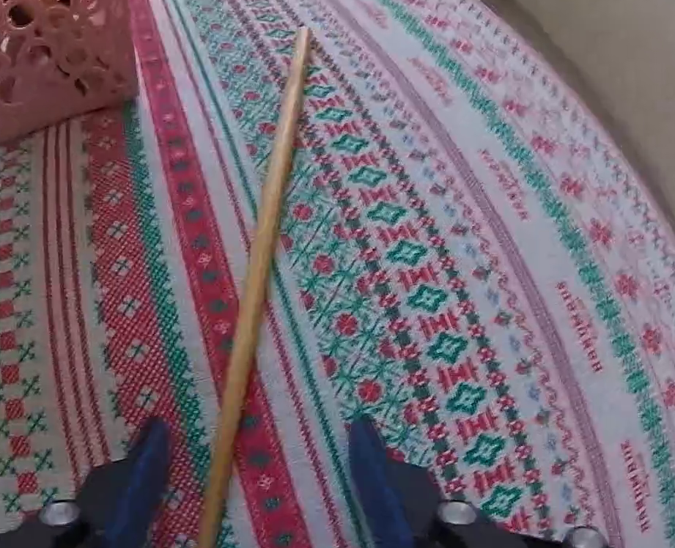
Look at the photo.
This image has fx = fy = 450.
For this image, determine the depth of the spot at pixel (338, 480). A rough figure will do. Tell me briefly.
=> In camera coordinates, the spot at pixel (338, 480) has a depth of 12 cm.
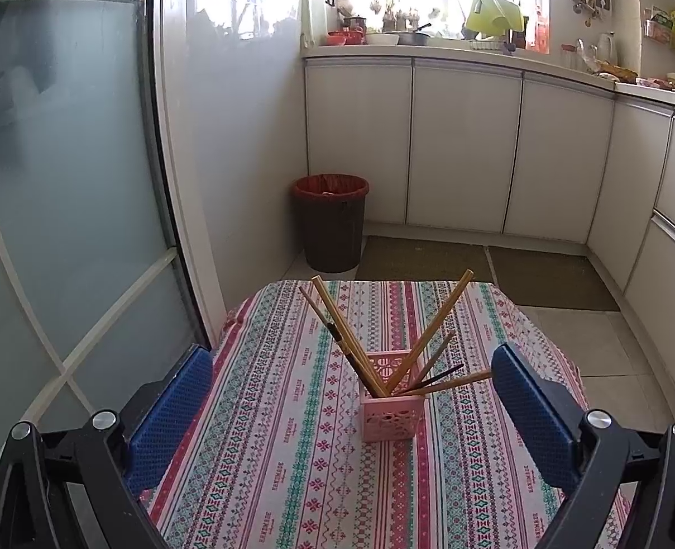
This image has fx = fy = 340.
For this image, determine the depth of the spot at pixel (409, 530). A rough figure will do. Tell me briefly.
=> In camera coordinates, the spot at pixel (409, 530) has a depth of 30 cm.
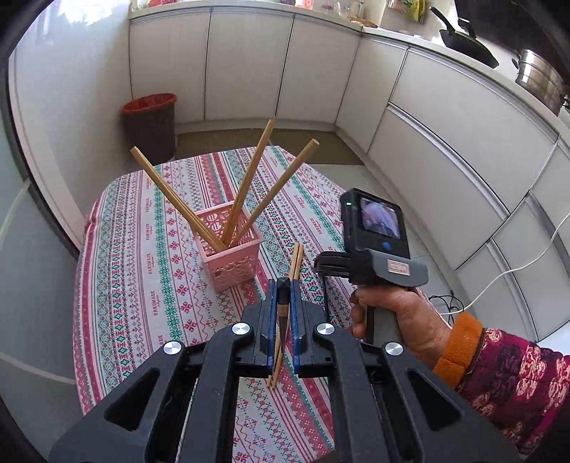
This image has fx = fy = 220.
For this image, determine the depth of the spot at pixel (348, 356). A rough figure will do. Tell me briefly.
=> In camera coordinates, the spot at pixel (348, 356) has a depth of 6 cm.
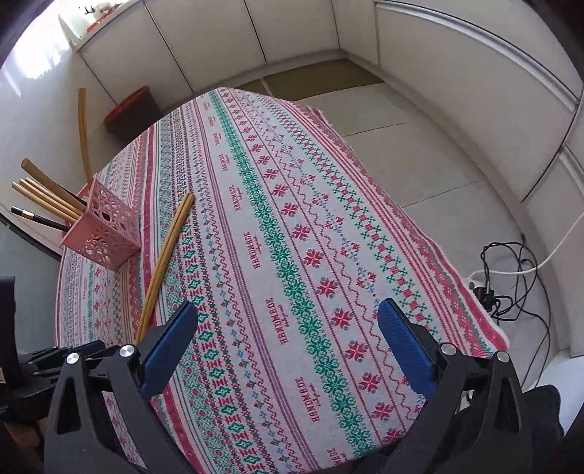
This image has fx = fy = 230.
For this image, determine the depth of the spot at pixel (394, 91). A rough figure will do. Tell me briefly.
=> In camera coordinates, the spot at pixel (394, 91) has a depth of 70 cm.
